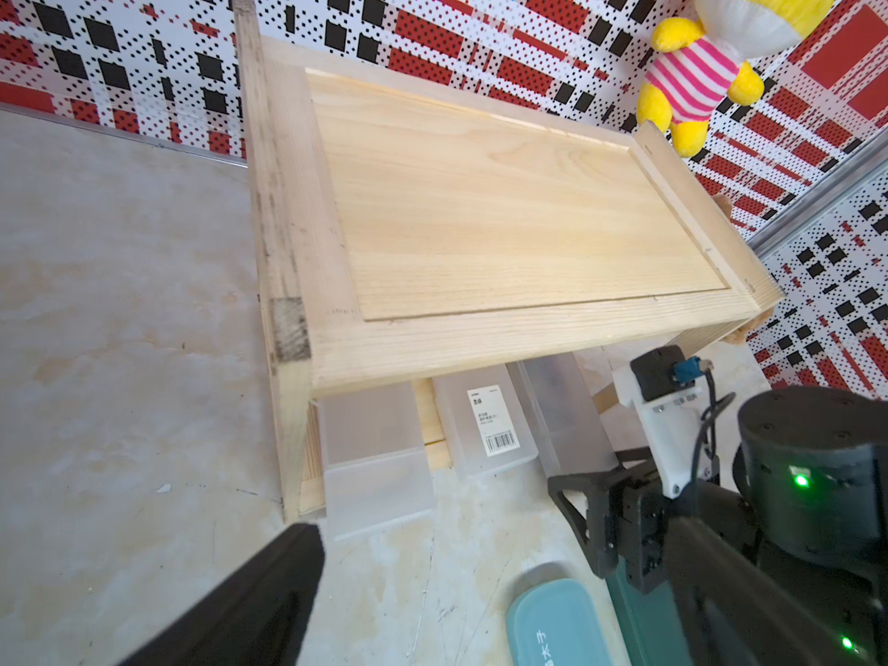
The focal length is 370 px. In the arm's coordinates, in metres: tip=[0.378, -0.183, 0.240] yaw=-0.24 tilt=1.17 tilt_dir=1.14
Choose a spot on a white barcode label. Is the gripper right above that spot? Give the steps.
White barcode label: pixel (488, 403)
Spot straight below the gripper: (356, 603)
Gap right in the picture ≈ 0.077 m
Gap up in the picture ≈ 0.136 m
Picture right, in the arm's axes = (cos(yaw), sin(yaw)) = (cos(-0.24), sin(-0.24)) = (0.971, -0.238)
Picture up, in the arm's axes = (-sin(yaw), cos(yaw)) = (0.238, 0.971)
Move = gap right × picture right + gap up × picture up = 0.077 × (0.971, -0.238) + 0.136 × (0.238, 0.971) = (0.107, 0.114) m
Goal = tip + move = (0.378, -0.183) + (0.107, 0.114) = (0.485, -0.069) m
Length of the move = √(0.107² + 0.114²) = 0.156 m
Lined up (within 0.02 m)? 0.156 ≥ 0.02, so no
